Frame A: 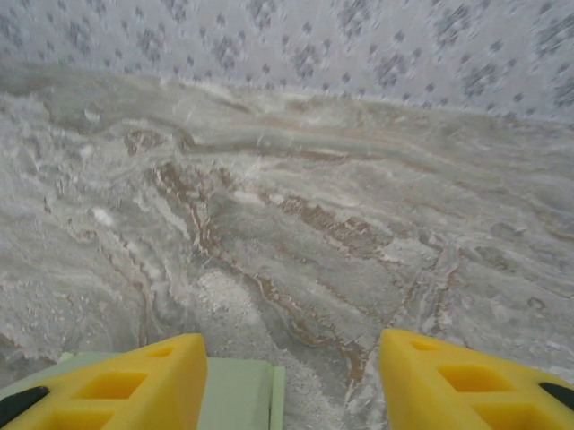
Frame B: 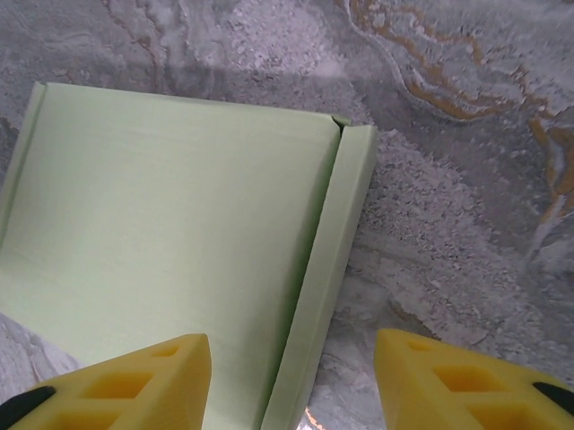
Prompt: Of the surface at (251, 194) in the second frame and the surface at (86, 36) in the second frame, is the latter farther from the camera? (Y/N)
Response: Y

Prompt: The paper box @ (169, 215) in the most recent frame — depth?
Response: The range from the camera to the paper box @ (169, 215) in the most recent frame is 11.8 cm.

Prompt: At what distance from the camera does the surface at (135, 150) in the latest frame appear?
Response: The z-distance from the camera to the surface at (135, 150) in the latest frame is 12.9 cm.

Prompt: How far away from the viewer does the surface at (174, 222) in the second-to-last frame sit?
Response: Relative to the camera, the surface at (174, 222) in the second-to-last frame sits at a depth of 37.0 cm.

